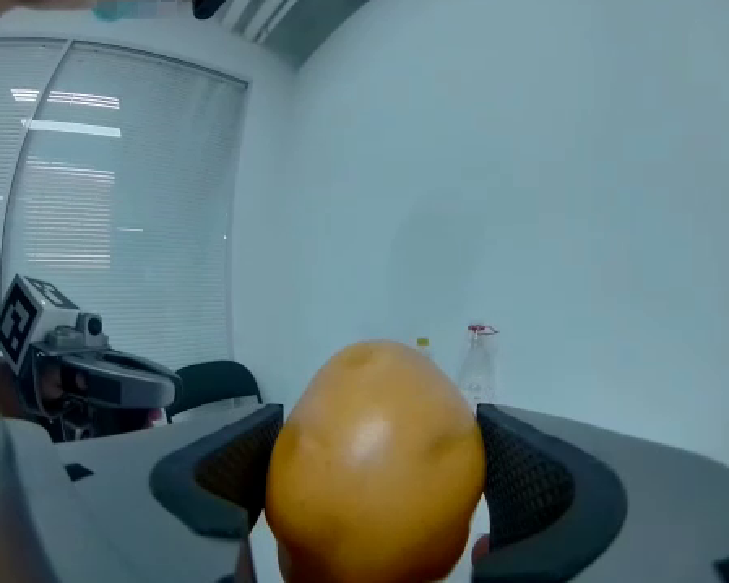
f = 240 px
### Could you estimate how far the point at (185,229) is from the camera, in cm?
108.0 cm.

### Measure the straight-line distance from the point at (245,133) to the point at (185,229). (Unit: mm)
664 mm.

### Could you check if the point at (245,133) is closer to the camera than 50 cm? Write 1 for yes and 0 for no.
0

